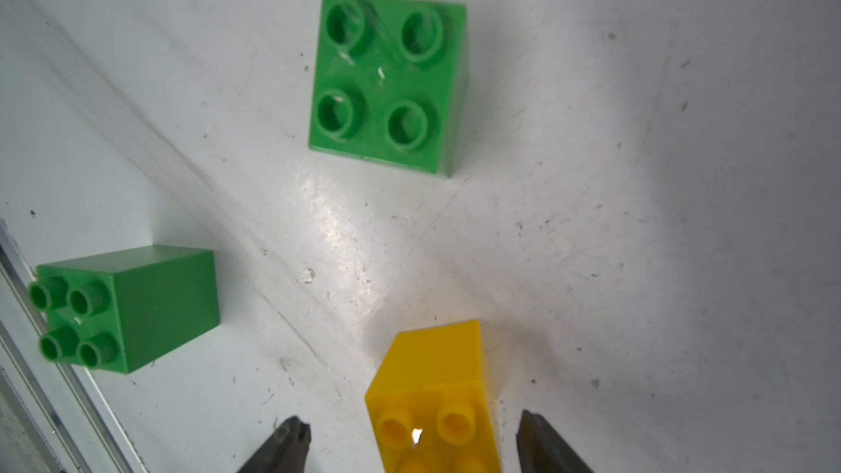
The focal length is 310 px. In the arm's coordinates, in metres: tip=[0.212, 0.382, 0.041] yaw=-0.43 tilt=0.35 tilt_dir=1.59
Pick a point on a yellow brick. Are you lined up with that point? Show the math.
Yellow brick: at (436, 412)
Spot straight below the gripper: (413, 435)
Error right in the image ≈ 0.008 m
Error up in the image ≈ 0.016 m
Image right, in the arm's axes = (cos(yaw), sin(yaw)) = (cos(-0.43), sin(-0.43)) = (0.909, -0.417)
Image up, in the arm's axes = (-sin(yaw), cos(yaw)) = (0.417, 0.909)
Move = error right × image right + error up × image up = 0.008 × (0.909, -0.417) + 0.016 × (0.417, 0.909) = (0.014, 0.011) m
New position = tip + move = (0.212, 0.382) + (0.014, 0.011) = (0.226, 0.393) m
Length of the move = √(0.014² + 0.011²) = 0.018 m
Lined up (within 0.02 m)? 0.018 < 0.02, so yes
